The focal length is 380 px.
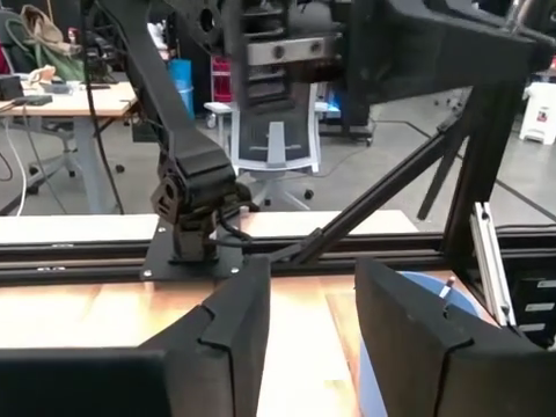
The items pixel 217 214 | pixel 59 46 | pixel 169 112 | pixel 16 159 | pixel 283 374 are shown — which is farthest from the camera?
pixel 16 159

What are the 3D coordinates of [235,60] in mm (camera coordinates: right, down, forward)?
(-19, -67, 171)

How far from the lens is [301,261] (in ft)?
1.640

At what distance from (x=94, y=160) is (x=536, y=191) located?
3202mm

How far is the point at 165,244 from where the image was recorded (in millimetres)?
519

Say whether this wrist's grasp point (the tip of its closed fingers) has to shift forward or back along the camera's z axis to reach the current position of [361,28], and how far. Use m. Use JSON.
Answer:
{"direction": "forward", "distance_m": 0.063}

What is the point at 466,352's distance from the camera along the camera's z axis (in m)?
0.056

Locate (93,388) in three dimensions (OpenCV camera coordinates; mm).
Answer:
(-17, 17, 35)

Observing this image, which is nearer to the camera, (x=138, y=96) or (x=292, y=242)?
(x=138, y=96)

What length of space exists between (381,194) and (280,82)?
12.14 inches

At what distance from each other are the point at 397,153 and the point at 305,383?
356.0 cm

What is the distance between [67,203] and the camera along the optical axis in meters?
2.391

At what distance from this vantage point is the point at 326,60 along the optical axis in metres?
0.188

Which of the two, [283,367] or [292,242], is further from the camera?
[292,242]

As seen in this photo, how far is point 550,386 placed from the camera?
3.8 cm

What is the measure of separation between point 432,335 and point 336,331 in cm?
37.5

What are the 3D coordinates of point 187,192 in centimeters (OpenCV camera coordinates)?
(-10.2, -1.8, 42.2)

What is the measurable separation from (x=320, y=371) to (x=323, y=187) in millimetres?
2531

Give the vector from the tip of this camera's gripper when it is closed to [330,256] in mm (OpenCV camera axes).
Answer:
(63, 47, 412)

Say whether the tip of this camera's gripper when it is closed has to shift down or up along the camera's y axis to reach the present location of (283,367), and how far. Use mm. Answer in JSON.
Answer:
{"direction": "down", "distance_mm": 138}

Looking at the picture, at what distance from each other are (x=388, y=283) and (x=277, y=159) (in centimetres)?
211.8

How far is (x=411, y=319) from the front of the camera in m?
0.068

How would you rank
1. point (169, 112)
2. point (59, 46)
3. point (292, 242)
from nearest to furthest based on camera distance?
point (169, 112), point (292, 242), point (59, 46)

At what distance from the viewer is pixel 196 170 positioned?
42.1cm

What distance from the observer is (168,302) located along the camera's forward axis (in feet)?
1.467

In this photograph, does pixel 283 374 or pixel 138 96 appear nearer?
pixel 283 374

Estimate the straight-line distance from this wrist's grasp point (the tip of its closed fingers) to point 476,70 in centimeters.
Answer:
11.5
